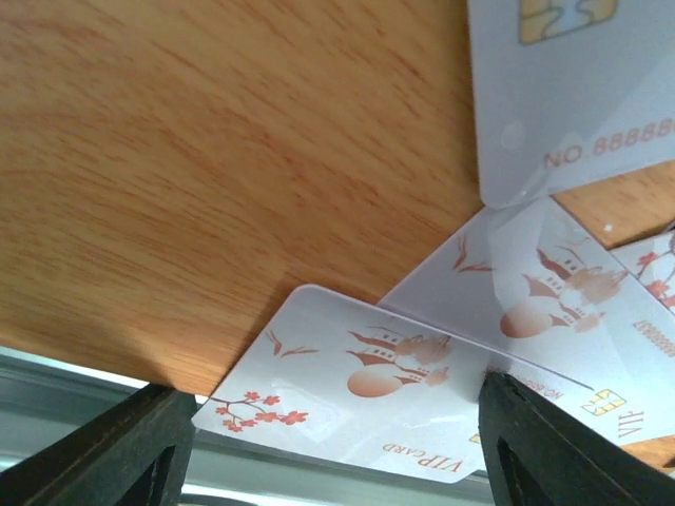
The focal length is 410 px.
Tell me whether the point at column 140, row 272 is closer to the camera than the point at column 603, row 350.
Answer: Yes.
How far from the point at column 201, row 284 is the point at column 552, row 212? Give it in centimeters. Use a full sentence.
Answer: The point at column 552, row 212 and the point at column 201, row 284 sit about 5.8 cm from each other.
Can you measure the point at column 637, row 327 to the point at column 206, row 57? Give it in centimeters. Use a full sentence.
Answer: Taking depth into account, the point at column 637, row 327 and the point at column 206, row 57 are 9.6 cm apart.
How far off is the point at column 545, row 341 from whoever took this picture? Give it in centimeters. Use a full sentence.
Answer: The point at column 545, row 341 appears at a camera distance of 8.6 cm.
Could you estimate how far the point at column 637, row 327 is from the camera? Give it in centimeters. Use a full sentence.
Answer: The point at column 637, row 327 sits 8.7 cm from the camera.
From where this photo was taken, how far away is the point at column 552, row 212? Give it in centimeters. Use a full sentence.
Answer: The camera sees the point at column 552, row 212 at a depth of 6.6 cm.
